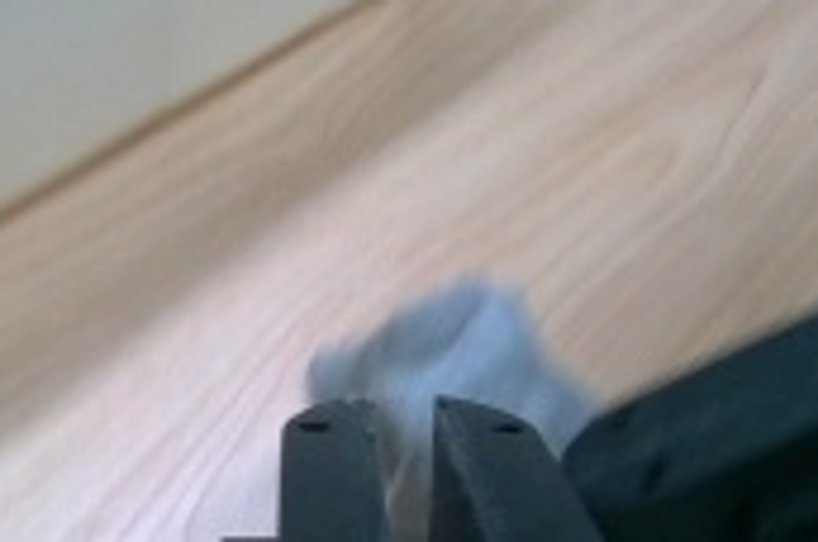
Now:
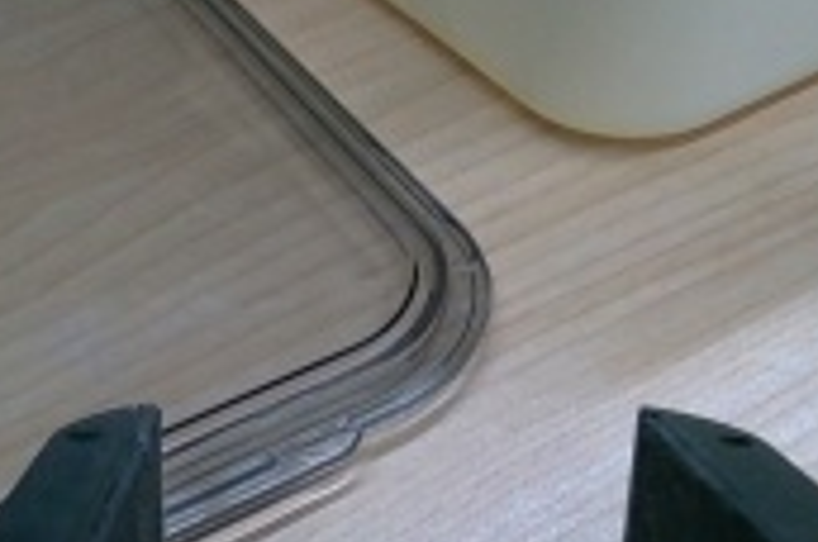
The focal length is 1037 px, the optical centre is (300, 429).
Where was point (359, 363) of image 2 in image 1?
out of view
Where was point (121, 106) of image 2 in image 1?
out of view
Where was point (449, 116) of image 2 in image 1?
out of view
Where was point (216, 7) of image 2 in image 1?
out of view
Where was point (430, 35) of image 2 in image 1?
out of view
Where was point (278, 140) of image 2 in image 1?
out of view
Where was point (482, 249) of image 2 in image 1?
out of view
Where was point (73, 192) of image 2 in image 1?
out of view
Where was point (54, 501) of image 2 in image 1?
on the gripper
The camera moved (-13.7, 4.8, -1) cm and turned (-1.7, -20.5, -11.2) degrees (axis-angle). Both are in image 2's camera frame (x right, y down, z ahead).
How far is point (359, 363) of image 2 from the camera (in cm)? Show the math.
Same point in image 1: out of view, so can't triangulate
Depth by eye ~ 16.0 cm
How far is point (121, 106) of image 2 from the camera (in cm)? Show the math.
Same point in image 1: out of view, so can't triangulate
Depth by eye ~ 20.9 cm
